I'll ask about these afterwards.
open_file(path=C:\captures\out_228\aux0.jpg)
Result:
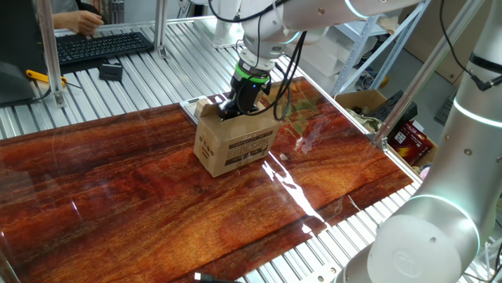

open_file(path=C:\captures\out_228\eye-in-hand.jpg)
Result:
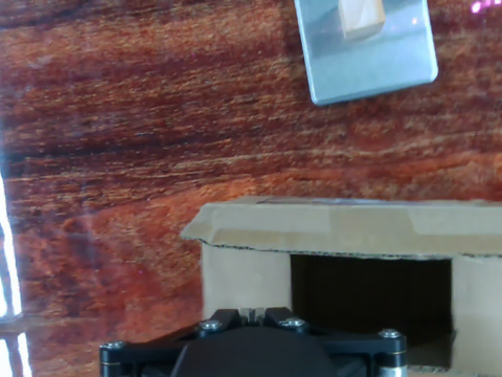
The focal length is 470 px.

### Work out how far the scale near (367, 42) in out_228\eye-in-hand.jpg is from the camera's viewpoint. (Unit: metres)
0.403

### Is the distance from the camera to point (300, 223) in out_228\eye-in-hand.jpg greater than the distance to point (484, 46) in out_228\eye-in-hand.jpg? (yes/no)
No.

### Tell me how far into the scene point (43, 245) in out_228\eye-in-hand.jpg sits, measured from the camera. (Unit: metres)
0.482

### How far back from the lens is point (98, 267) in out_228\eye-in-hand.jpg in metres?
0.473

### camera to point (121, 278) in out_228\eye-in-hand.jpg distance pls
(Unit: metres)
0.470

